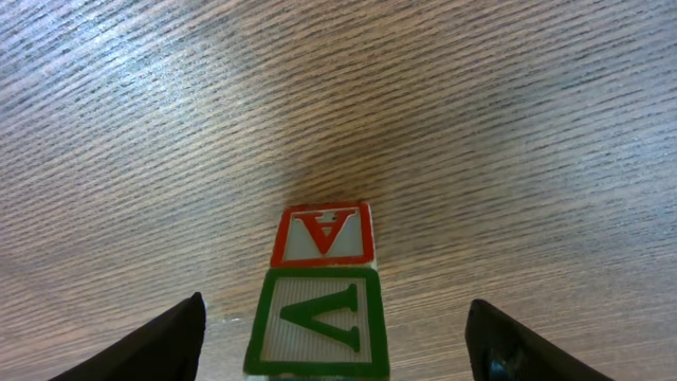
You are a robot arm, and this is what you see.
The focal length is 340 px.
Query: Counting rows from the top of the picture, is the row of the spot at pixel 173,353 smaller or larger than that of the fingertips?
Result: larger
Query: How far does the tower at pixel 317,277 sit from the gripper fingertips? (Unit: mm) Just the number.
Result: 15
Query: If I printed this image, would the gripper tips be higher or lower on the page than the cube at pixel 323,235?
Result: lower
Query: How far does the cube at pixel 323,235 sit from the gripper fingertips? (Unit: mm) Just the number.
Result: 22
